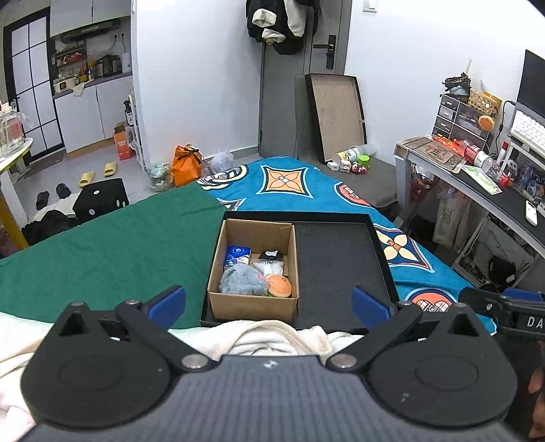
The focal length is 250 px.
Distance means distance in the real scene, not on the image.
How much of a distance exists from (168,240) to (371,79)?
1.164 metres

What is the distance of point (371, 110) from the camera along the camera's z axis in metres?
1.124

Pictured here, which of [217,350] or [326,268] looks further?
[326,268]

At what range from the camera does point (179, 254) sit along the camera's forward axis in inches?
24.01

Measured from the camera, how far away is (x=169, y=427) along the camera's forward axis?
35 millimetres

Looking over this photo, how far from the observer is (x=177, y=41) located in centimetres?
119.9

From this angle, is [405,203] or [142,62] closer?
[405,203]

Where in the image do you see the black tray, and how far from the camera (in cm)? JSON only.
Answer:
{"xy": [382, 258], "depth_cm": 58.8}

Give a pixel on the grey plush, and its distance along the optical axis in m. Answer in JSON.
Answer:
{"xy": [242, 281], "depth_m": 0.427}

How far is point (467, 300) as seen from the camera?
15.7 cm

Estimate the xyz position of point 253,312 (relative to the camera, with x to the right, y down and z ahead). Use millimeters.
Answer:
(-28, 151, 423)

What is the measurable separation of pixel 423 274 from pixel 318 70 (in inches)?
50.00

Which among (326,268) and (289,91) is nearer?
(326,268)

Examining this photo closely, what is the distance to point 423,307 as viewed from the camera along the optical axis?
1.629 ft

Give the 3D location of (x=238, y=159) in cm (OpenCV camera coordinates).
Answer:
(-24.7, -54.5, 200.5)

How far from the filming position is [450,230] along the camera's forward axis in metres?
0.817

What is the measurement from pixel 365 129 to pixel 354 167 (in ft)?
1.141

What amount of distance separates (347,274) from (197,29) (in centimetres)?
164.8

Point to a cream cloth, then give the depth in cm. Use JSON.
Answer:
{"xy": [273, 340], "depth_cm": 38.7}

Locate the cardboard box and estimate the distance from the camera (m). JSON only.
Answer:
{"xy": [252, 303], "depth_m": 0.407}

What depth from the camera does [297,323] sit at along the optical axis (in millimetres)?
471
